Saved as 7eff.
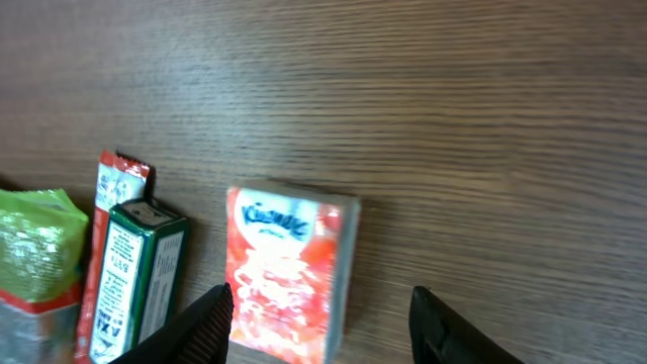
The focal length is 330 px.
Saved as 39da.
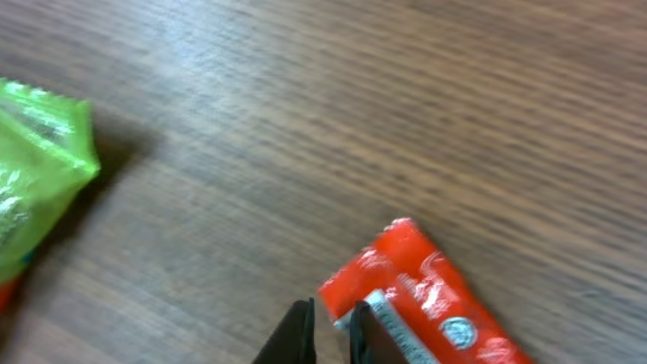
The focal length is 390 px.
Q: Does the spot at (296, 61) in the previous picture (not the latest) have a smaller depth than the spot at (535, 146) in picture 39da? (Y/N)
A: N
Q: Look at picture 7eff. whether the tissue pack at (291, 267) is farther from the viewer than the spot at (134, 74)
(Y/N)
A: N
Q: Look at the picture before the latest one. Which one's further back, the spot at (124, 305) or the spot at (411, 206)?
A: spot at (124, 305)
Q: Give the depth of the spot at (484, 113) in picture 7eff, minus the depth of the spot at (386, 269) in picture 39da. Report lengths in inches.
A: 1.0
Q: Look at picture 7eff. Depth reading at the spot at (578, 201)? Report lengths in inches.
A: 4.8
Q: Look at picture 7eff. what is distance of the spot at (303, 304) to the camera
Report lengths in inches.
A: 5.2
